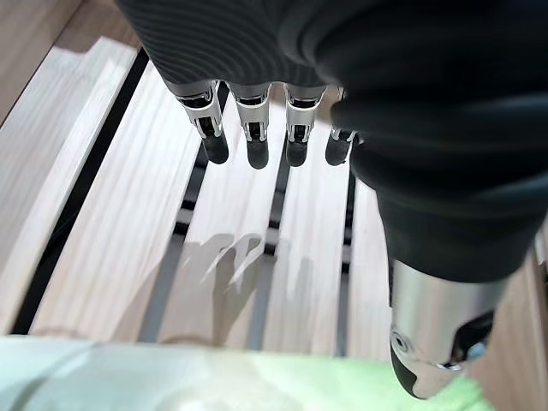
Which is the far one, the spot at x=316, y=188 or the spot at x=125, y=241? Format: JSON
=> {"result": "spot at x=316, y=188"}
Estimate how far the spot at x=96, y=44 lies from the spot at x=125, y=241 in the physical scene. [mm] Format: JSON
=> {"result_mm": 193}
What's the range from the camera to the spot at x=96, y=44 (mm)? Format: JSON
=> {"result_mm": 253}
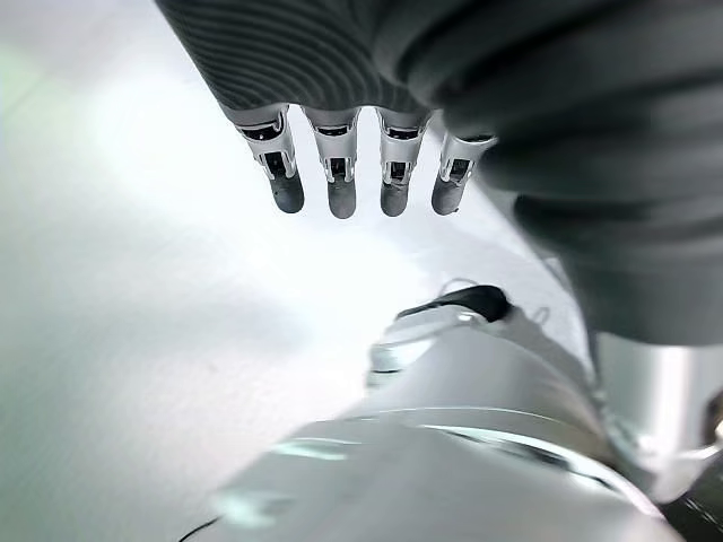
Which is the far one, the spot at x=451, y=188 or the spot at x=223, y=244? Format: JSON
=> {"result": "spot at x=223, y=244"}
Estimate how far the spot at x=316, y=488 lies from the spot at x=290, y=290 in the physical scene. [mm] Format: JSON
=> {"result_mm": 510}
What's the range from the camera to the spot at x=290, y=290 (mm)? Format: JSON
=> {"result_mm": 619}
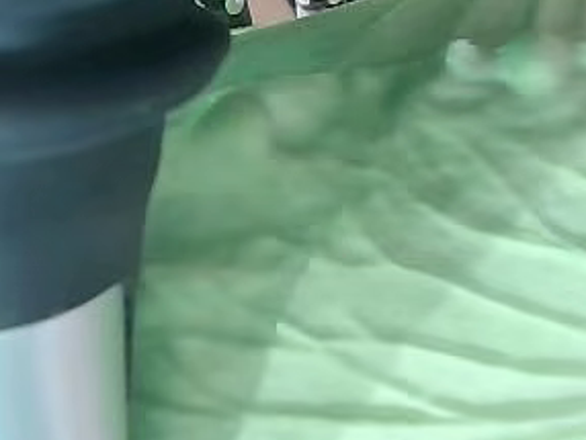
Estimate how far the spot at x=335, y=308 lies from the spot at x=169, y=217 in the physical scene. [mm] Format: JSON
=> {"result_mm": 25}
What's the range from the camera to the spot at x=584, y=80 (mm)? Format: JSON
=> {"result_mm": 85}
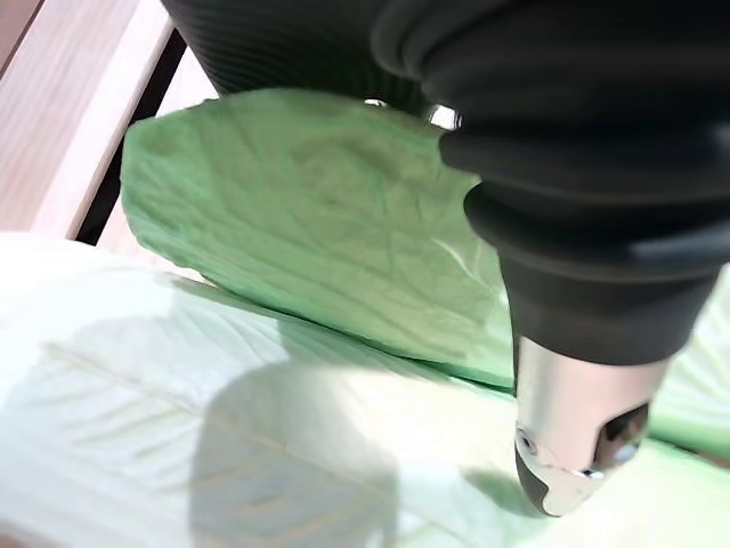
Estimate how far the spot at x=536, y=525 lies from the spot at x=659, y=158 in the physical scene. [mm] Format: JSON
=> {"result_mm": 100}
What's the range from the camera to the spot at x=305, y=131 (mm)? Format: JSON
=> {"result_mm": 86}
